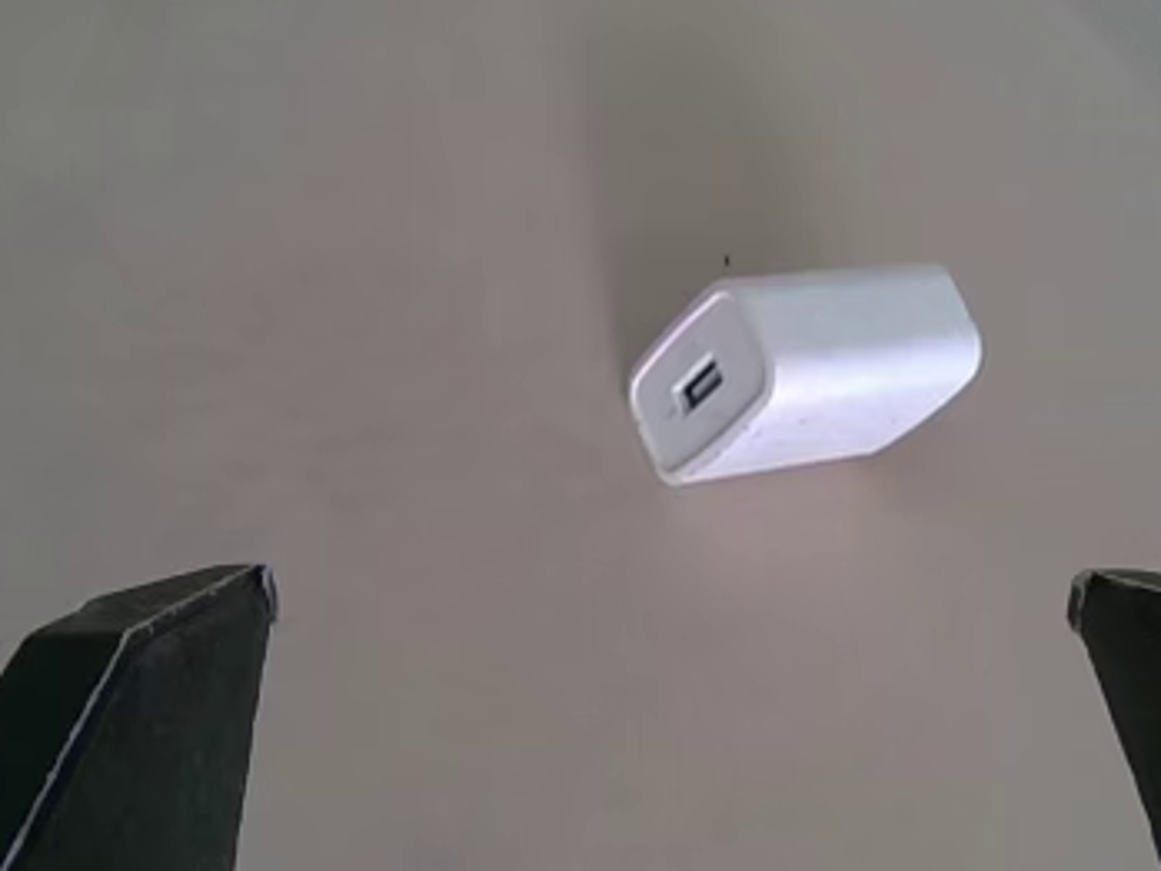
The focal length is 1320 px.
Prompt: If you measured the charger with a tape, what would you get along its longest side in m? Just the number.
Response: 0.061

